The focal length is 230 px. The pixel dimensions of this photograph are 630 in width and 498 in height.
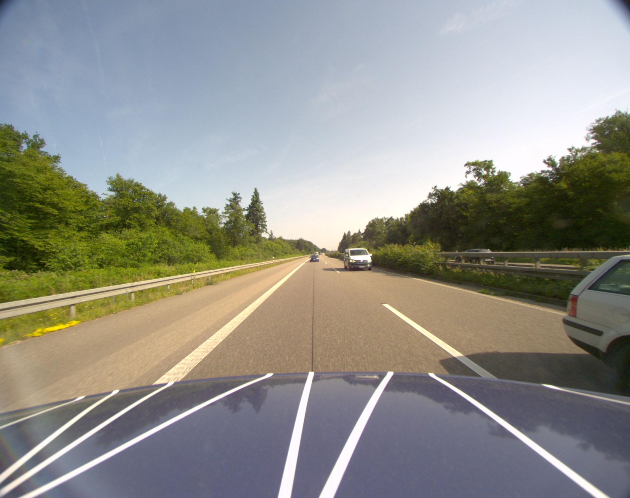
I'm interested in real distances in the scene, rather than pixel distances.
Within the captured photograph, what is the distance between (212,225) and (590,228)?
71190 millimetres

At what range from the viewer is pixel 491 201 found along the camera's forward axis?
135ft

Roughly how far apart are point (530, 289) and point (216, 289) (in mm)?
11678

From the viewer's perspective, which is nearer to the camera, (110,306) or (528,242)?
(110,306)

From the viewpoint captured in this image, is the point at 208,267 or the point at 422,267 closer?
the point at 422,267

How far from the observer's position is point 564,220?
105ft

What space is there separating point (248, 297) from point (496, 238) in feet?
163

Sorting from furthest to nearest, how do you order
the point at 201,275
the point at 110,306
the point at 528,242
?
the point at 528,242, the point at 201,275, the point at 110,306

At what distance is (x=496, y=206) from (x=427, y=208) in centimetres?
1972

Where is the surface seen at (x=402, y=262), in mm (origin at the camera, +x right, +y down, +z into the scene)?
(6162, 990, 16629)

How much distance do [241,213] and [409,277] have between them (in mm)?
47934

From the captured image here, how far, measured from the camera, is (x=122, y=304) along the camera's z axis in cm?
794

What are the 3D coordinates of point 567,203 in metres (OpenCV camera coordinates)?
(32.23, -5.71, 30.53)

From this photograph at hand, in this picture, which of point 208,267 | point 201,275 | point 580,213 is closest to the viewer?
point 201,275

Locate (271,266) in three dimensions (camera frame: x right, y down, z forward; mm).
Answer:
(-5825, 2333, 31160)

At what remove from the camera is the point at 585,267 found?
3.11m

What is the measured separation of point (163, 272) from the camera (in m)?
11.9

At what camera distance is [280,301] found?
8.45m

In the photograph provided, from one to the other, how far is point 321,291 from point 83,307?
7.64 meters

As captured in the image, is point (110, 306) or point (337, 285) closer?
point (110, 306)

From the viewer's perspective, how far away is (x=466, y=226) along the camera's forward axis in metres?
50.7

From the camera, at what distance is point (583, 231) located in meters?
30.6

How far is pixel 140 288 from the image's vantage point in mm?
8212
